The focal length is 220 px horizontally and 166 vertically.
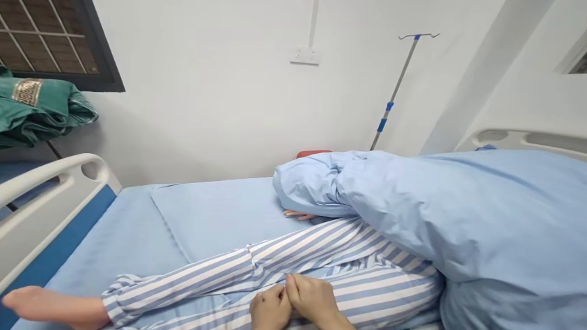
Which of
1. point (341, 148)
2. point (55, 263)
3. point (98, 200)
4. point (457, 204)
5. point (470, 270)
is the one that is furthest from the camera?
point (341, 148)

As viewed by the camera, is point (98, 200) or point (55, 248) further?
point (98, 200)

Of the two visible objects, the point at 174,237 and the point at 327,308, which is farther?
the point at 174,237

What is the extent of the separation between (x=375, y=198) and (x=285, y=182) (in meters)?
0.334

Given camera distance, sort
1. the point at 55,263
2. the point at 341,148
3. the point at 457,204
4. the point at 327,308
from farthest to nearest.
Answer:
1. the point at 341,148
2. the point at 55,263
3. the point at 457,204
4. the point at 327,308

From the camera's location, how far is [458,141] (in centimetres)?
157.5

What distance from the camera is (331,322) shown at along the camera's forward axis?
0.997 ft

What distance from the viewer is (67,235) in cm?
55.8

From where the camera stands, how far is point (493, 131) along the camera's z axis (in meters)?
1.482

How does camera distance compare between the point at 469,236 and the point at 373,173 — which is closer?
the point at 469,236

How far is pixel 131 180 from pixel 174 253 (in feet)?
3.473

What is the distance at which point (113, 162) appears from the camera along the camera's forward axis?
4.263 feet

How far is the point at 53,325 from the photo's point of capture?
1.160ft

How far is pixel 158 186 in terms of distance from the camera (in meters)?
0.948

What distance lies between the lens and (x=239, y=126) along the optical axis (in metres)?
1.374

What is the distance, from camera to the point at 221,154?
1.398 metres

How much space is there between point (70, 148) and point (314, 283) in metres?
1.581

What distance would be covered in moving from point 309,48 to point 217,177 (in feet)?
3.610

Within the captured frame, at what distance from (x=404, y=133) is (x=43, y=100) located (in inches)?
74.24

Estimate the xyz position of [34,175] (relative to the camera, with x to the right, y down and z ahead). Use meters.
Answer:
(-0.681, 0.038, 0.527)

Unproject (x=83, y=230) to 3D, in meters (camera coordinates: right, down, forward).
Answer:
(-0.678, 0.276, 0.619)

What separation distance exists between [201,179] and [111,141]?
1.866 feet

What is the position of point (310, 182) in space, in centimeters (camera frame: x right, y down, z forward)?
(5.2, 7.9, 71.0)
